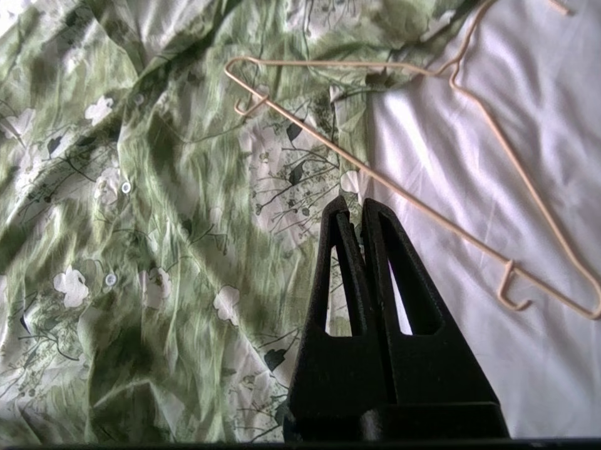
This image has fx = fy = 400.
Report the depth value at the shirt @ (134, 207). That's 443 millimetres.
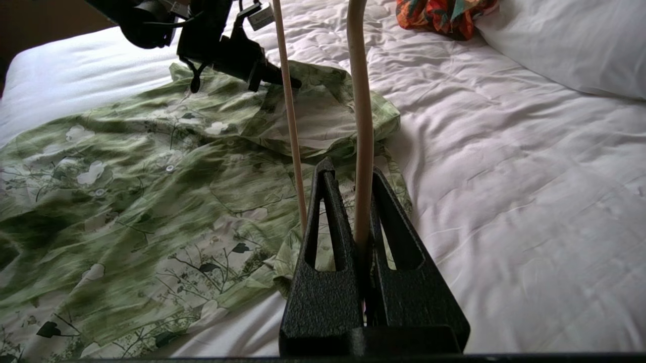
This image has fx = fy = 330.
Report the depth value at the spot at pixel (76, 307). That's 357 millimetres.
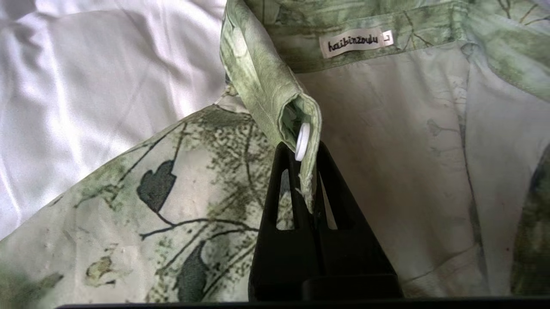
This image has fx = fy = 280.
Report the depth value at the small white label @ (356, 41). That's 198 millimetres.
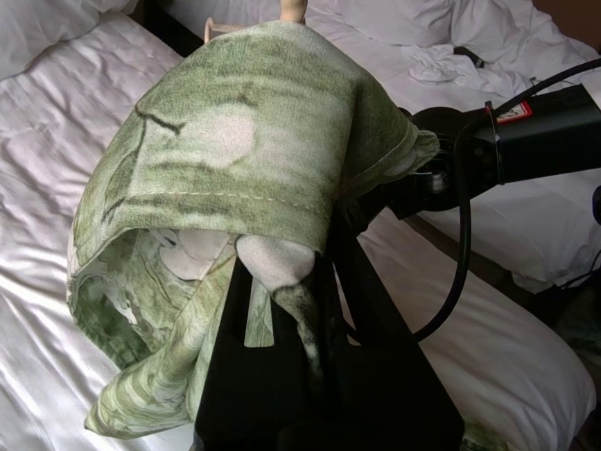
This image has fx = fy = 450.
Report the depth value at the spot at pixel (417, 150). That's 122 millimetres.
